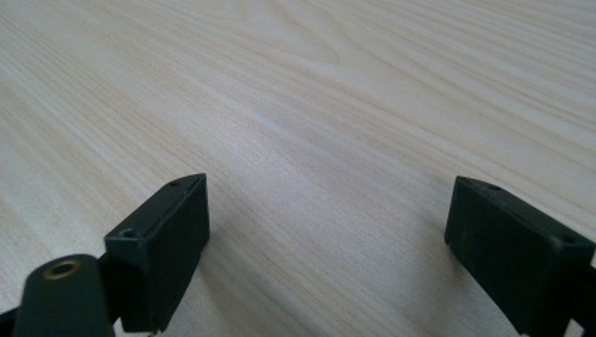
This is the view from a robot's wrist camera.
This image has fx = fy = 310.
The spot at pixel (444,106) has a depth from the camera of 13.1 cm.
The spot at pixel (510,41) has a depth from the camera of 15.0 cm.
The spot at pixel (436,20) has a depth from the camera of 15.9 cm.
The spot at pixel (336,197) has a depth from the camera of 11.0 cm.
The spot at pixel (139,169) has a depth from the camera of 11.6 cm.
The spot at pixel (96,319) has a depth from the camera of 4.4 cm.
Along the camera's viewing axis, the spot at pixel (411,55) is 14.6 cm out.
